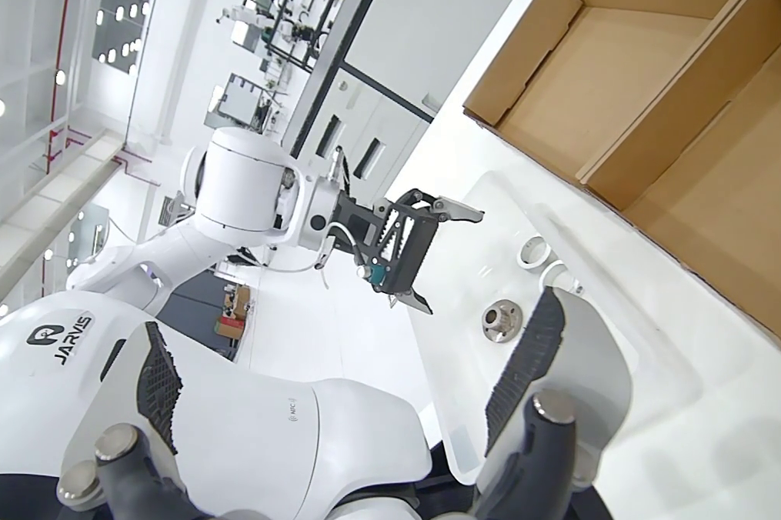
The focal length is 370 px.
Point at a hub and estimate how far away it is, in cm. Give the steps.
Pixel: (504, 318)
Edges: (502, 300), (502, 343)
Size in the image = 343 − 300 = 43 px
Physical size ≈ 5.4 cm
Distance = focal length × physical size ÷ size in the image = 370 × 5.4 ÷ 43 = 46.5 cm
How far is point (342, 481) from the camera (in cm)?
48.8
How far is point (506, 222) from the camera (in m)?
0.515
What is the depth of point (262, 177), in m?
0.339
